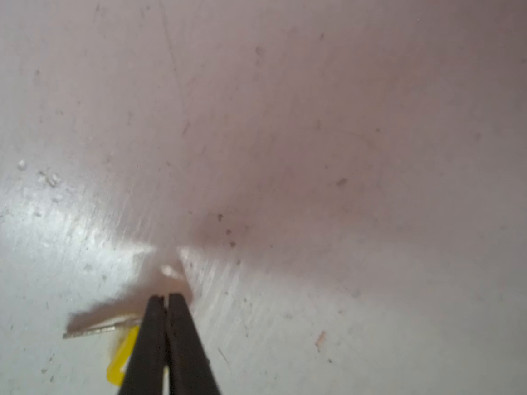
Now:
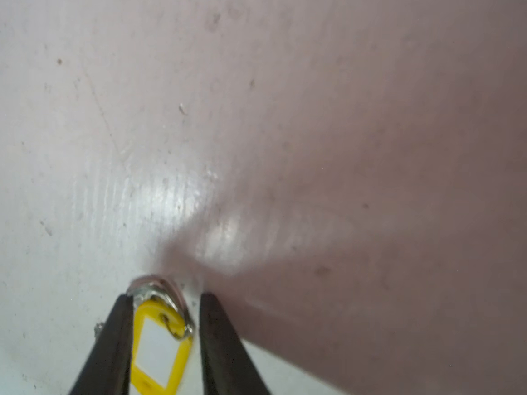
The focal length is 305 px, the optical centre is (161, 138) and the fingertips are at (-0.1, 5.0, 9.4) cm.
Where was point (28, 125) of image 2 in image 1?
[55, 51]
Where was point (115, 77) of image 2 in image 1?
[195, 12]
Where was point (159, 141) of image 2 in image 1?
[229, 78]
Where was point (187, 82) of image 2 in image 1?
[269, 27]
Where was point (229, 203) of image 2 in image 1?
[281, 133]
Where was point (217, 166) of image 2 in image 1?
[279, 103]
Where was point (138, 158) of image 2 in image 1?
[202, 94]
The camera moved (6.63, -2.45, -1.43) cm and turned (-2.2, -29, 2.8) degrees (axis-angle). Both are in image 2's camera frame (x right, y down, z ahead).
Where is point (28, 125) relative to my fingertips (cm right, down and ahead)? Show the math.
Same point in image 1: (55, 51)
Lens distortion: small
With the camera's turn undone = (55, 51) rotated by (2.2, 29, -2.8) degrees = (209, 44)
Parallax in x = 209 - 28 = 181 px
Pixels from centre = 209 - 161 = 48 px
Depth = (focal length * move right - pixels from centre * move ahead) / parallax = (305 * 6.63 - 48 * (-1.43)) / 181 = (2022.15 - (-68.64)) / 181 = 2090.79 / 181 = 11.6 cm
Right of the camera = (x - centre x) * depth / focal length = (28 - 161) * 11.6 / 305 = -5.1 cm
Down from the camera = (y - centre y) * depth / focal length = (125 - 138) * 11.6 / 305 = -0.5 cm
Offset = (right, down, depth) - fingertips = (-5.1, -0.5, 11.6) - (-0.1, 5.0, 9.4) = (-5.0, -5.5, 2.2) cm
If I closed now, would that point be between the fingertips? no
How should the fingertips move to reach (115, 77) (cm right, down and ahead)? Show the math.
Same point in image 1: (195, 12)
Lens distortion: small
With the camera's turn undone = (195, 12) rotated by (2.2, 29, -2.8) degrees = (371, -37)
Parallax in x = 371 - 115 = 256 px
Pixels from centre = 371 - 161 = 210 px
Depth = (focal length * move right - pixels from centre * move ahead) / parallax = (305 * 6.63 - 210 * (-1.43)) / 256 = (2022.15 - (-300.3)) / 256 = 2322.45 / 256 = 9.1 cm
Right of the camera = (x - centre x) * depth / focal length = (115 - 161) * 9.1 / 305 = -1.4 cm
Down from the camera = (y - centre y) * depth / focal length = (77 - 138) * 9.1 / 305 = -1.8 cm
Offset = (right, down, depth) - fingertips = (-1.4, -1.8, 9.1) - (-0.1, 5.0, 9.4) = (-1.3, -6.8, -0.3) cm
If I closed now, would that point be between the fingertips? no
